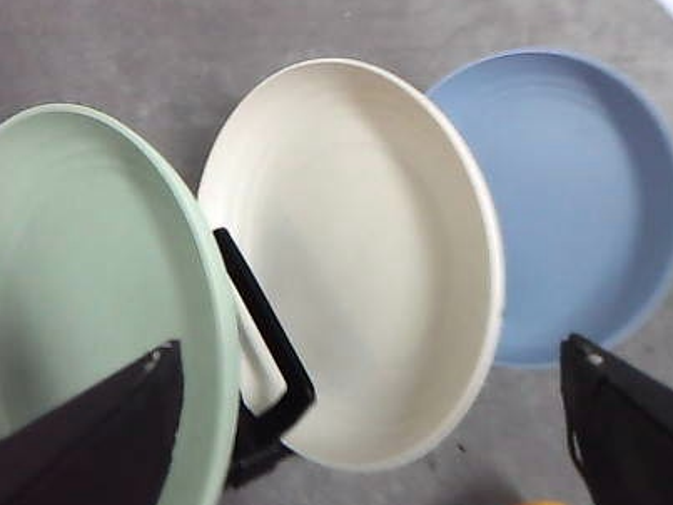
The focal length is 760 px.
Question: Distance of pixel (258, 72) from the lens (millimetres)? A rough figure will do.
Answer: 598

Question: Guess how far pixel (288, 256) is from the lens. Give it in millimetres. A rough figure will do.
Answer: 400

Question: Looking at this photo, what's the depth of pixel (154, 204) (millimetres)? A rough figure will do.
Answer: 292

